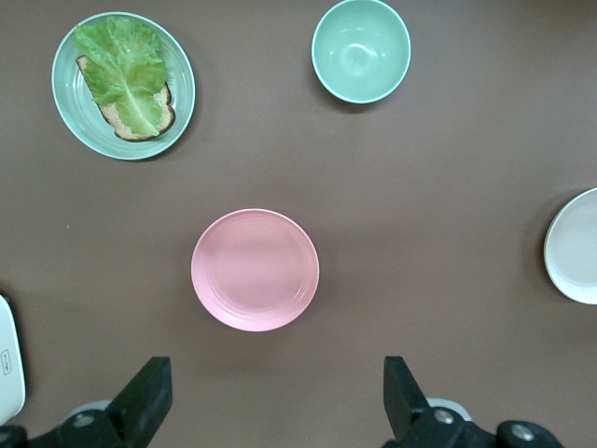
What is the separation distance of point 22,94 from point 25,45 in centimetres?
6.9

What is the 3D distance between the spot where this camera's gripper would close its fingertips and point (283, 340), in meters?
0.466

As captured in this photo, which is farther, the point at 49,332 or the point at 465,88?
the point at 49,332

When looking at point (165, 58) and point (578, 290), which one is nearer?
point (165, 58)

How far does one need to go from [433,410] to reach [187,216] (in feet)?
1.691

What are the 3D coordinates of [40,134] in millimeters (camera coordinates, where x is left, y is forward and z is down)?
(393, 540, -141)

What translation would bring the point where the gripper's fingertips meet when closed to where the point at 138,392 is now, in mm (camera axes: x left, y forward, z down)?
(45, -43, -7)

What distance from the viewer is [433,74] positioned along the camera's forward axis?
0.543 meters

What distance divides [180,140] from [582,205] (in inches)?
25.32

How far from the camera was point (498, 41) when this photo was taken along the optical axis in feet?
1.763

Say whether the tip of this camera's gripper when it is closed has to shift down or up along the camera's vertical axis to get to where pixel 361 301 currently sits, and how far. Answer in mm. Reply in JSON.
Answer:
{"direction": "down", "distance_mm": 59}

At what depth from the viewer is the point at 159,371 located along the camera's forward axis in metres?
0.137

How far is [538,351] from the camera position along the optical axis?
2.068ft

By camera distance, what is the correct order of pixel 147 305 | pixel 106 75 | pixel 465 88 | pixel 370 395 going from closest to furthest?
pixel 106 75
pixel 465 88
pixel 147 305
pixel 370 395

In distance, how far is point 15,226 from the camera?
0.563 metres

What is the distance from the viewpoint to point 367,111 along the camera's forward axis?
0.549 metres

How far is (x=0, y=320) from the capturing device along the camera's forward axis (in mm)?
558

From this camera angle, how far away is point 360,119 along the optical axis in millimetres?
551

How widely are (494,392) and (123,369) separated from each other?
0.653 m

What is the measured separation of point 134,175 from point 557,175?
669 mm

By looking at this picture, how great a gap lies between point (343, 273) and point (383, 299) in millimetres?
81

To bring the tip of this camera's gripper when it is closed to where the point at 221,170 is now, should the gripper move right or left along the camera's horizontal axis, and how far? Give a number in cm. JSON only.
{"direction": "left", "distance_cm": 11.3}

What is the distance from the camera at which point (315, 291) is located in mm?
598

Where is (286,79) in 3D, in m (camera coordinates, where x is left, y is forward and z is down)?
(0.022, 0.537, -0.221)

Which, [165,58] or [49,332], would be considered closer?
[165,58]

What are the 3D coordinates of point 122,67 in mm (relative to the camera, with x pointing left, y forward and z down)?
(248, 497, -222)

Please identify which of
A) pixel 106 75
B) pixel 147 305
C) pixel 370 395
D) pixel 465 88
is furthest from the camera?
pixel 370 395
